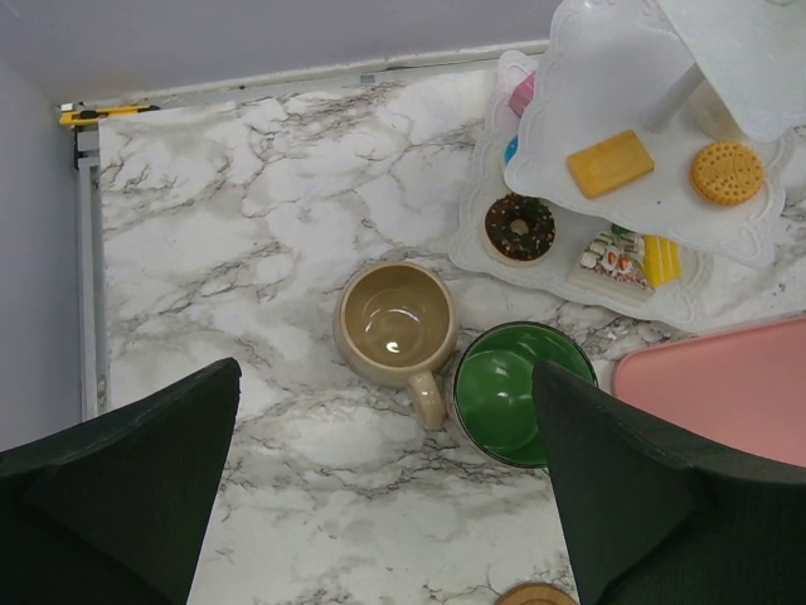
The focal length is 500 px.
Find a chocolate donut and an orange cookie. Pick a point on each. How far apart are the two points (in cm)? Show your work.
Chocolate donut: at (519, 227), depth ≈ 46.2 cm
Orange cookie: at (727, 173), depth ≈ 35.3 cm
Offset in the image plane ≈ 12.8 cm
Depth offset = 46.2 - 35.3 = 10.9 cm
Total distance = √(offset in the image plane² + depth offset²) = √(12.8² + 10.9²) = 16.8 cm
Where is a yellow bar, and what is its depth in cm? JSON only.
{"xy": [610, 163], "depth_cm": 35.4}
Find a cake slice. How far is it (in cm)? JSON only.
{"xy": [626, 259], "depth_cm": 43.9}
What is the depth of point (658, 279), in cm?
46.8
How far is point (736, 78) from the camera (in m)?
0.230
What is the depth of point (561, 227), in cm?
47.1
